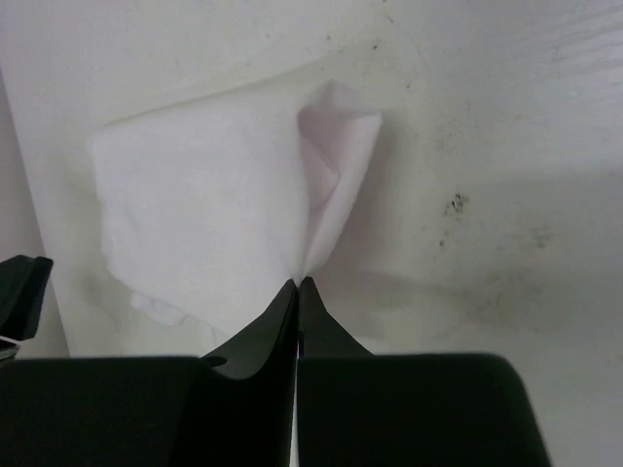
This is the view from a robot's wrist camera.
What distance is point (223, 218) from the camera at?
0.230 m

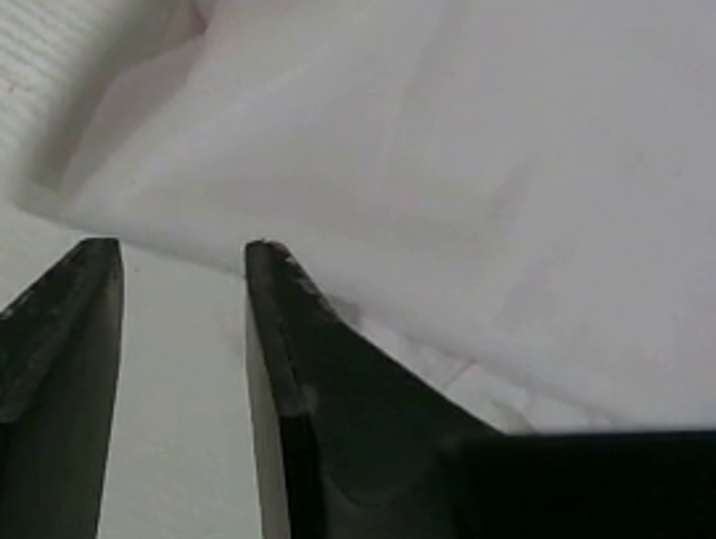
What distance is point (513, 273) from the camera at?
0.318 m

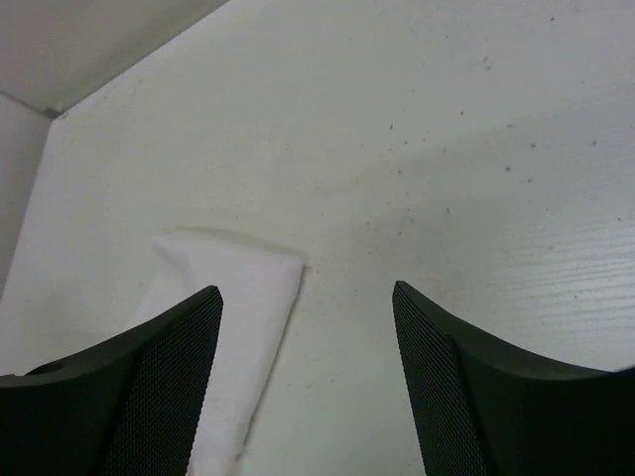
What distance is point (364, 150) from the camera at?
0.304 m

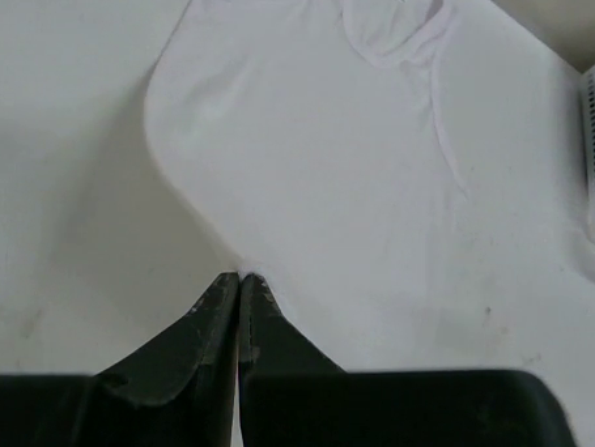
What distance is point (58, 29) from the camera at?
0.338 m

